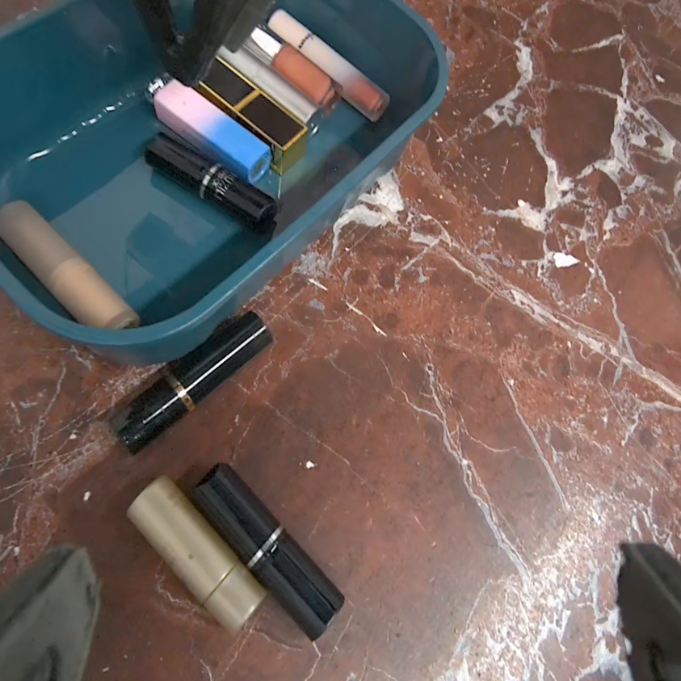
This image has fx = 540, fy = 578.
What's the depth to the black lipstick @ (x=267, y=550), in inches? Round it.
That's 9 inches.
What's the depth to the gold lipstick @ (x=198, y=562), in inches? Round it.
That's 9 inches.
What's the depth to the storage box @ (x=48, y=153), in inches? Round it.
That's 12 inches.
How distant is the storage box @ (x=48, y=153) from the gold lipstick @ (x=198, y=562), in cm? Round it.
approx 22 centimetres
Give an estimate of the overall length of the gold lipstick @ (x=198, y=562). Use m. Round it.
Looks like 0.06 metres.
